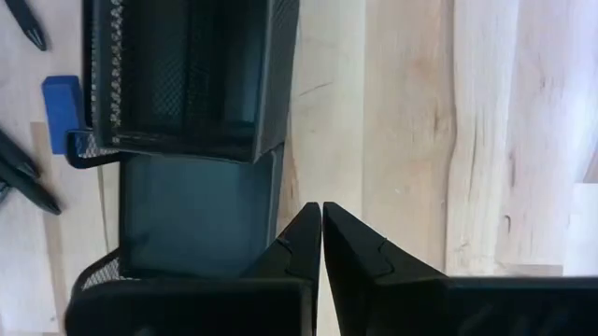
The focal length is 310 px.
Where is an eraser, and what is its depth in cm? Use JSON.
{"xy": [61, 89], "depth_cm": 18.9}
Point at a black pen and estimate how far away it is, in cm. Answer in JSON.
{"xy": [28, 17], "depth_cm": 18.3}
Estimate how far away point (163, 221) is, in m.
0.198
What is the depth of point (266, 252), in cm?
6.9
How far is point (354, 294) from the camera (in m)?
0.069
